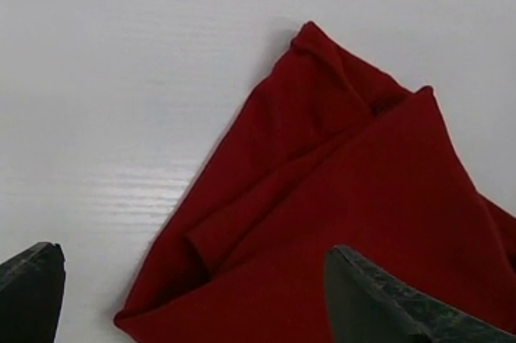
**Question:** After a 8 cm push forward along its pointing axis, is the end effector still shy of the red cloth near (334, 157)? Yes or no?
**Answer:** Yes

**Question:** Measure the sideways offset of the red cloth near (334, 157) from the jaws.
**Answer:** Probably 7.4 cm right.

